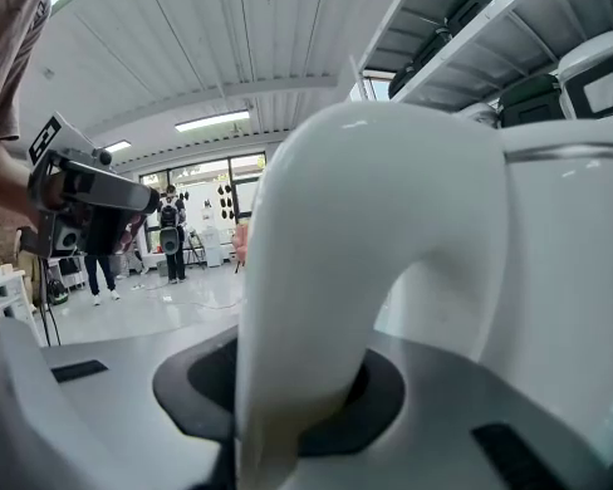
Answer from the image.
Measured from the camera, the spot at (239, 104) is 8.5 ft away.
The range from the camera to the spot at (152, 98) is 5.7 ft.
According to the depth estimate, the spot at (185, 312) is 7.1 ft from the camera.
